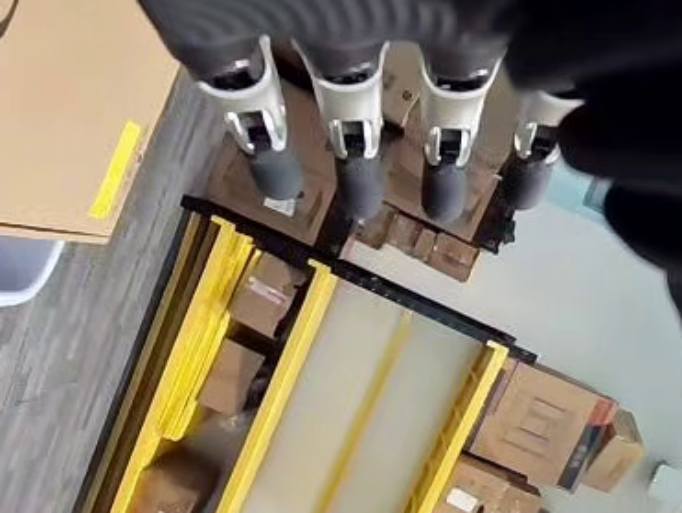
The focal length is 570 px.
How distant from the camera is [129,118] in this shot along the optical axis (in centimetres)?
70.5

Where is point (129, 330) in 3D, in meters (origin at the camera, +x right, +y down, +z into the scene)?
(-0.752, 0.277, 2.181)

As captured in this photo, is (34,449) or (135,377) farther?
(135,377)

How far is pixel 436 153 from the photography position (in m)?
0.176

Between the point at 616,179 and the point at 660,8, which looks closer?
the point at 660,8

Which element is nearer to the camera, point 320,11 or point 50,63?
point 320,11

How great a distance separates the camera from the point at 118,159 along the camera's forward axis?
0.721 m

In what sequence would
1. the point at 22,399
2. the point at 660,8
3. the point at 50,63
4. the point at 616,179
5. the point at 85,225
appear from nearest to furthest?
the point at 660,8, the point at 616,179, the point at 50,63, the point at 85,225, the point at 22,399

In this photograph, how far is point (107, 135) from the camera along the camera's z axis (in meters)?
0.681

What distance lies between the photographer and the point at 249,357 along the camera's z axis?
7.318 feet

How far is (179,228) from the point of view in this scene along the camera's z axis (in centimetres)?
225.2

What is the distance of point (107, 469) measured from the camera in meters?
2.311

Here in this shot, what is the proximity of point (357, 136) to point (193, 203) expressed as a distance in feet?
6.920

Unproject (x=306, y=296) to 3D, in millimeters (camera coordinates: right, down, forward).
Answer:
(-127, 159, 2220)

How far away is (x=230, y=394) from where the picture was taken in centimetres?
223.2

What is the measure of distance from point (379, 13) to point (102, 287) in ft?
6.403

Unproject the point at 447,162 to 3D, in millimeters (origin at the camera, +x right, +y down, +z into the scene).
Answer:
(34, -29, 185)

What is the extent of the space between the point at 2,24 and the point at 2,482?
175.3 centimetres

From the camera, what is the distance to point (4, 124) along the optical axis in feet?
1.757

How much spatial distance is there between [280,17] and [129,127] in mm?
658

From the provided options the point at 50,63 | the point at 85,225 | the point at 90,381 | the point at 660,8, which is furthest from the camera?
the point at 90,381

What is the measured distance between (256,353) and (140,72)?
1.648 meters

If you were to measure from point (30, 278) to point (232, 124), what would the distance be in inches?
26.96
